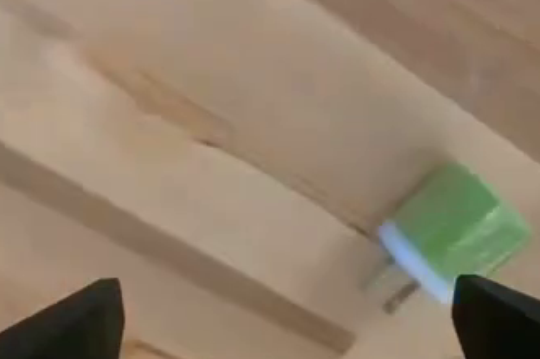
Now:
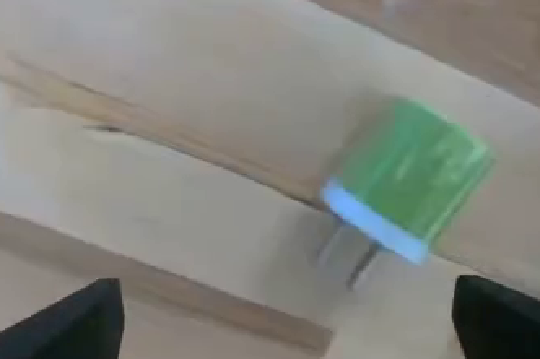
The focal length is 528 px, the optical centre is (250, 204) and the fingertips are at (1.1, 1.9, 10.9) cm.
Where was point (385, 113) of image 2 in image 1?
[444, 174]
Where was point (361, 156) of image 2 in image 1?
[419, 206]
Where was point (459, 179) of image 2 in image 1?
[497, 244]
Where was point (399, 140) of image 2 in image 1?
[454, 200]
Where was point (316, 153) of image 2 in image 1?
[380, 195]
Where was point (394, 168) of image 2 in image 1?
[445, 222]
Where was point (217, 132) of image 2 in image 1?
[296, 162]
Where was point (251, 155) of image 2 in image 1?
[324, 186]
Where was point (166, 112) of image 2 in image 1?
[256, 137]
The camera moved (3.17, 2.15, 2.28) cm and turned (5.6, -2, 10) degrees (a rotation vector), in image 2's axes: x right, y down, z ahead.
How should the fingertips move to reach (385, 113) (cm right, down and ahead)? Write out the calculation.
Match in image 1: (444, 174)
Lens distortion: small
Corrected for the turn = (444, 174) rotated by (-5.6, 2, -10) degrees = (461, 190)
Disparity in y = 190 - 113 = 77 px
Pixels from centre = 190 - 204 = -14 px
Depth = (focal length * move down - pixels from centre * move ahead) / disparity = (528 * 2.15 - (-14) * 2.28) / 77 = (1135.2 - (-31.92)) / 77 = 1167.12 / 77 = 15.2 cm
Right of the camera = (x - centre x) * depth / focal length = (385 - 250) * 15.2 / 528 = 3.9 cm
Down from the camera = (y - centre y) * depth / focal length = (113 - 204) * 15.2 / 528 = -2.6 cm
From the fingertips = (right, down, depth) - fingertips = (3.9, -2.6, 15.2) - (1.1, 1.9, 10.9) = (2.8, -4.5, 4.3) cm
Is that point where the fingertips would close? no
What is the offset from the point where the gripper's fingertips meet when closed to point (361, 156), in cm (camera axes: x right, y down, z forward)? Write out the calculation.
Match in image 1: (419, 206)
Lens distortion: small
Corrected for the turn = (419, 206) rotated by (-5.6, 2, -10) degrees = (442, 226)
Disparity in x = 442 - 361 = 81 px
Pixels from centre = 442 - 250 = 192 px
Depth = (focal length * move right - pixels from centre * move ahead) / disparity = (528 * 3.17 - 192 * 2.28) / 81 = (1673.76 - 437.76) / 81 = 1236 / 81 = 15.3 cm
Right of the camera = (x - centre x) * depth / focal length = (361 - 250) * 15.3 / 528 = 3.2 cm
Down from the camera = (y - centre y) * depth / focal length = (156 - 204) * 15.3 / 528 = -1.4 cm
From the fingertips = (right, down, depth) - fingertips = (3.2, -1.4, 15.3) - (1.1, 1.9, 10.9) = (2.1, -3.3, 4.4) cm
Is that point where the fingertips would close? no
